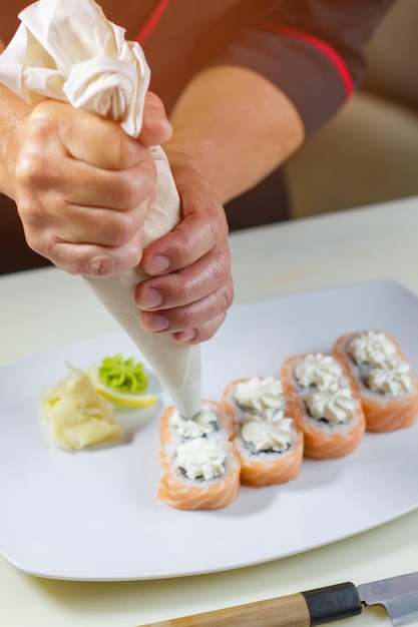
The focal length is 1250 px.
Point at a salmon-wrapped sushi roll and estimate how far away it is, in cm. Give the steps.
Pixel: (263, 432)
Edges: (248, 379), (278, 483)
Span in the image = sqrt((278 - 248)**2 + (483 - 379)**2) = 108 px
Real span ~ 5.4 cm
Distance from the camera = focal length * real span / span in the image = 1250 * 5.4 / 108 = 62.5 cm
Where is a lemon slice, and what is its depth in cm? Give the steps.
Pixel: (126, 397)
Edges: (96, 391), (155, 402)
Span in the image = sqrt((155 - 96)**2 + (402 - 391)**2) = 60 px
Real span ~ 3.2 cm
Distance from the camera = focal length * real span / span in the image = 1250 * 3.2 / 60 = 66.7 cm
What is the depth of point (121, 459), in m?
0.62
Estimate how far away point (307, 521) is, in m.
0.58
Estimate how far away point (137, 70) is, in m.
0.47
